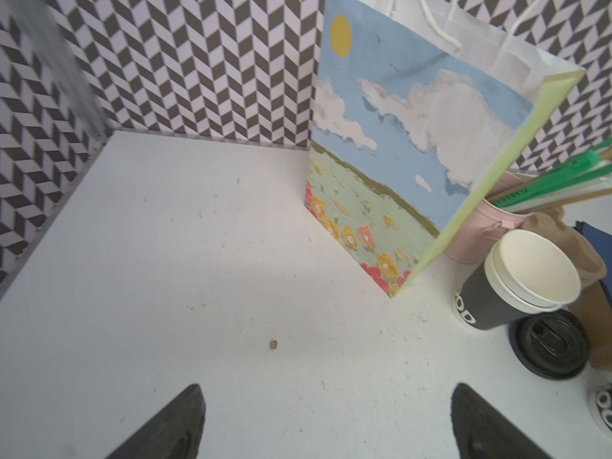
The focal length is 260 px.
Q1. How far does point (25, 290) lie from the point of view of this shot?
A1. 13.3 inches

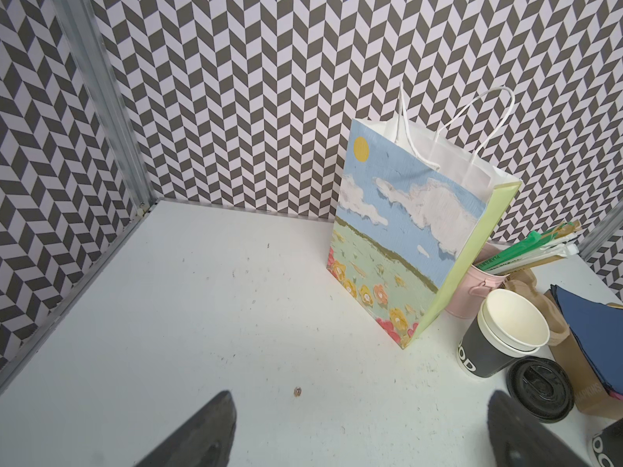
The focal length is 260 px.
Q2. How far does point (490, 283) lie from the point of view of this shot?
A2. 15.3 inches

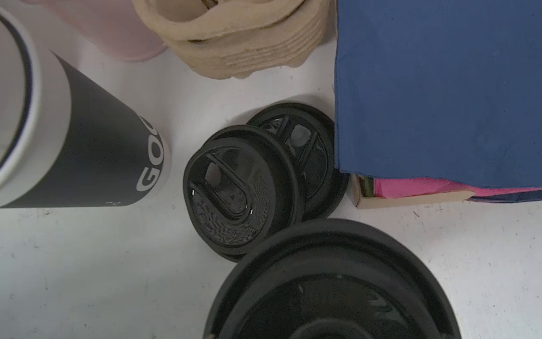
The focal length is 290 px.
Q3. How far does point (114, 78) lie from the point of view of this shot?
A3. 10.4 inches

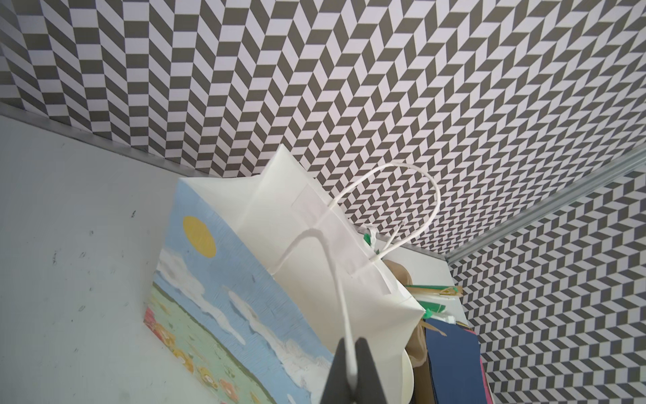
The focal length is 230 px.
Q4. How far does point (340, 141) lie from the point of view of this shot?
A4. 17.8 inches

